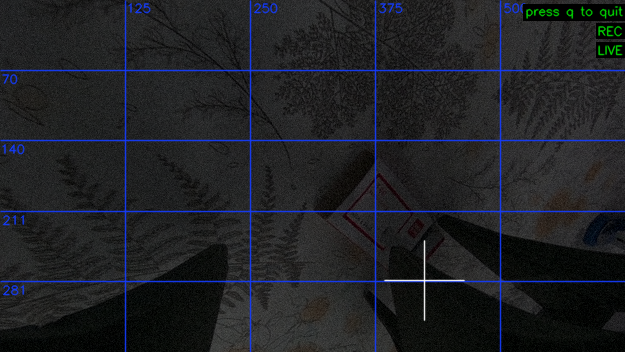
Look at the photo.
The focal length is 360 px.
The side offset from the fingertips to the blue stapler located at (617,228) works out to 326 millimetres right.
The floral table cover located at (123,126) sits 120 millimetres from the camera.
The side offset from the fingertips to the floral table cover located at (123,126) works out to 61 millimetres left.
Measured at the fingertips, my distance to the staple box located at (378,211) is 55 millimetres.
